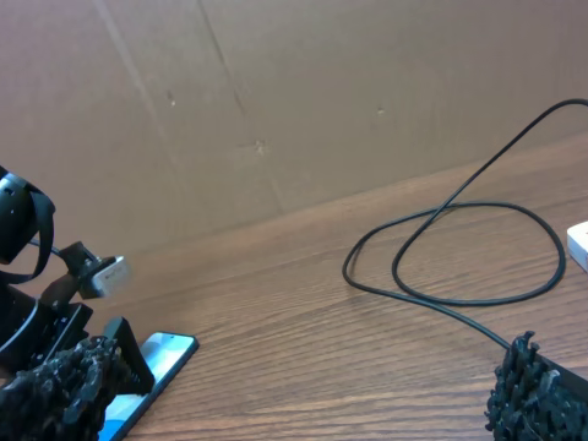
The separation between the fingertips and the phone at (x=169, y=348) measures 374 mm.
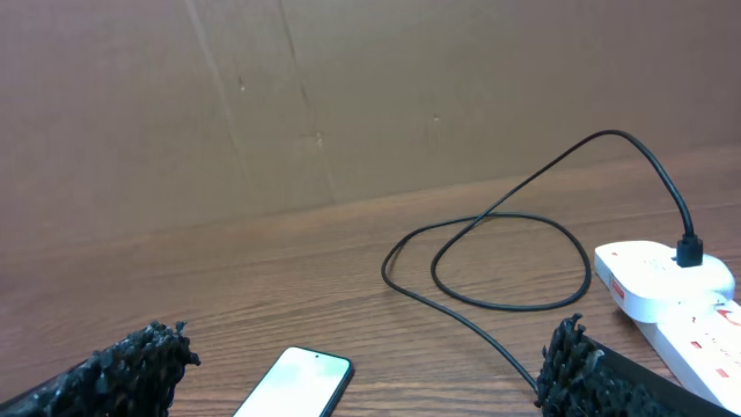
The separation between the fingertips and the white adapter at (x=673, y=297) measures 270 mm.
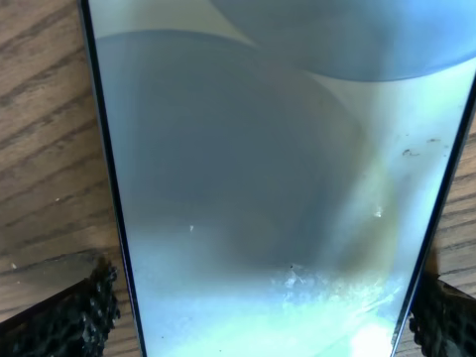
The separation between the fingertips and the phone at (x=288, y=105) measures 57 mm.
